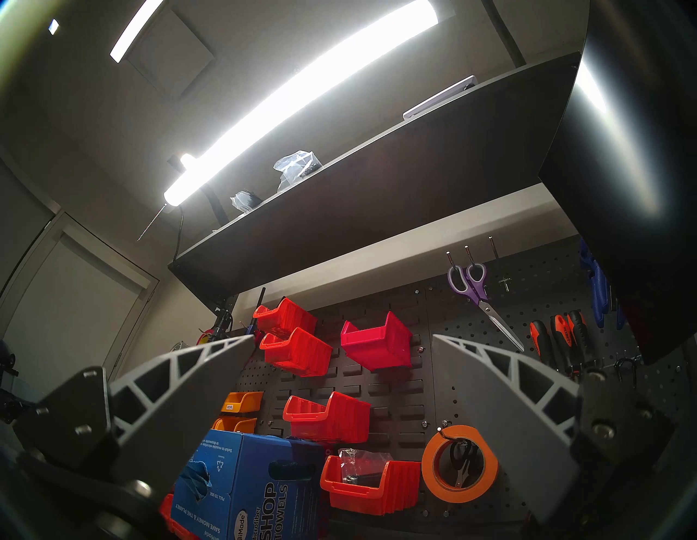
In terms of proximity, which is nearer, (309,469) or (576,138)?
(576,138)

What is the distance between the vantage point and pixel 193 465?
14.99 inches

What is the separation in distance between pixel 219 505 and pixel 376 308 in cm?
52.7

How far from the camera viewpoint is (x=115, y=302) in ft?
6.667

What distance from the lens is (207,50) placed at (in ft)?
4.467

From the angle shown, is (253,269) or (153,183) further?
(153,183)

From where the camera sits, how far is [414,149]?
0.591 metres

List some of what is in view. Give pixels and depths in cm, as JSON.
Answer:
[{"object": "carton", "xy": [241, 490], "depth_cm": 33.2}]

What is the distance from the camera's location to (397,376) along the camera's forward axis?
1.828 feet

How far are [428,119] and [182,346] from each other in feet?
3.439

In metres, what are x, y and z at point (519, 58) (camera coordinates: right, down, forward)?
(0.555, -0.661, 0.679)

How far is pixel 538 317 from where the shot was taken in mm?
459

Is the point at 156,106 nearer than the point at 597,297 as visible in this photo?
No

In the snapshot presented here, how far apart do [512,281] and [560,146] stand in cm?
28.2

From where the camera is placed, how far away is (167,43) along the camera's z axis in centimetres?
131.1

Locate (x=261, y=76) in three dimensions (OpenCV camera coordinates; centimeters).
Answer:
(-50.2, -117.7, 148.7)

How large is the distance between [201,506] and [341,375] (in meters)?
0.391

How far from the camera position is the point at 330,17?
3.974 ft
